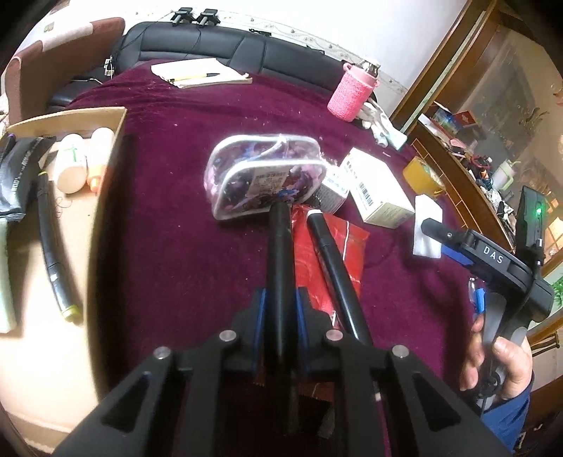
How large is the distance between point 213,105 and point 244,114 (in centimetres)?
5.4

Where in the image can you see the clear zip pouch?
(264, 176)

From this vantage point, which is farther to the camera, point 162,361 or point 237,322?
point 237,322

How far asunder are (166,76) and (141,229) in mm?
382

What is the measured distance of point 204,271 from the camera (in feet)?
0.48

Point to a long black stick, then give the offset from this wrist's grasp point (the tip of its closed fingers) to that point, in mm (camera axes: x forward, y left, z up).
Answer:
(280, 246), offset (3, 0, 29)

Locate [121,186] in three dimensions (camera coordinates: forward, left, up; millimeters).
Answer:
(154, 145, 46)

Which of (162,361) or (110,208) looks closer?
(162,361)

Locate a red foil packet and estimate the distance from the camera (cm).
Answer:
(352, 253), 17.4 cm

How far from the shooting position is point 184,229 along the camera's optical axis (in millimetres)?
159

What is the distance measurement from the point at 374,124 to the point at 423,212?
426 millimetres

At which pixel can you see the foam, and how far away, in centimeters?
[426, 245], 20.5 centimeters

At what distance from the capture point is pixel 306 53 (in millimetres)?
1015

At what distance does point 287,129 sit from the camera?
0.32 m

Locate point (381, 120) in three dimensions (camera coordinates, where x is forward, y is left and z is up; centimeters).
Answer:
(47.5, -27.2, 31.3)

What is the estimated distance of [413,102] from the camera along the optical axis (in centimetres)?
119.8

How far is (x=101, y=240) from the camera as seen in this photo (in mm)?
121

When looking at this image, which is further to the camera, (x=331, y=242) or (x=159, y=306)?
(x=331, y=242)

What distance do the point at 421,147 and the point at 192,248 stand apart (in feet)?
4.78

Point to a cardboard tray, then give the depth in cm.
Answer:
[118, 128], 14.3 cm

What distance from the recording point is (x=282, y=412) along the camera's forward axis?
71 millimetres

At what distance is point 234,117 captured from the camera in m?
0.29
